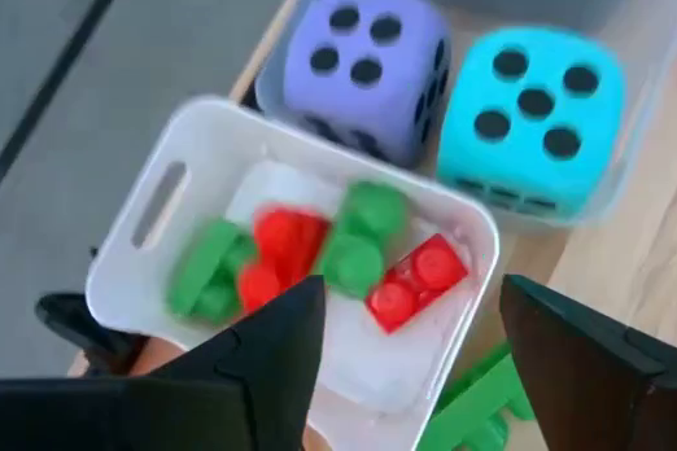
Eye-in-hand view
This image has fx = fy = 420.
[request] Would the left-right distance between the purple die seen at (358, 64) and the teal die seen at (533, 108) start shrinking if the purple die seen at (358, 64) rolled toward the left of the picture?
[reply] no
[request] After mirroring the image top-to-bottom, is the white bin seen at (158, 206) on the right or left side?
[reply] left
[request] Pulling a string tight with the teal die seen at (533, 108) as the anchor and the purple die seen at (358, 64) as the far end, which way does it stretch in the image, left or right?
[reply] left
